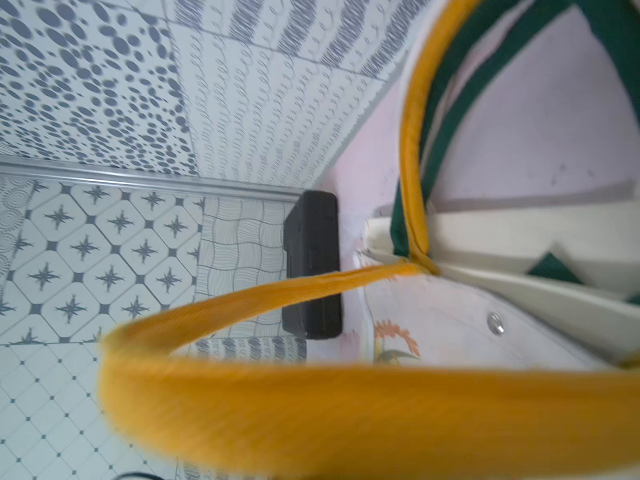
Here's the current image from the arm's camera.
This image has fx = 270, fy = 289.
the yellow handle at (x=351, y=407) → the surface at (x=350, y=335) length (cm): 36.0
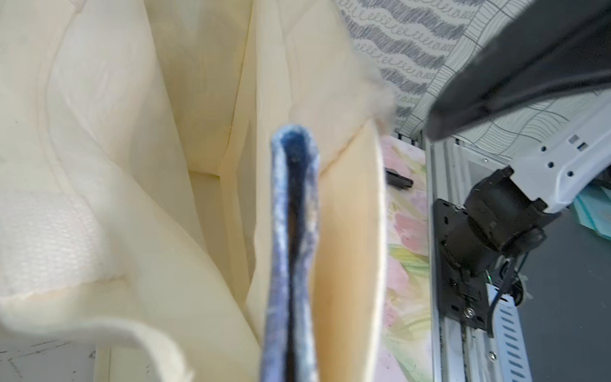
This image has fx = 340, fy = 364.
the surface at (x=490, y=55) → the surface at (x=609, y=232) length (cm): 82.6
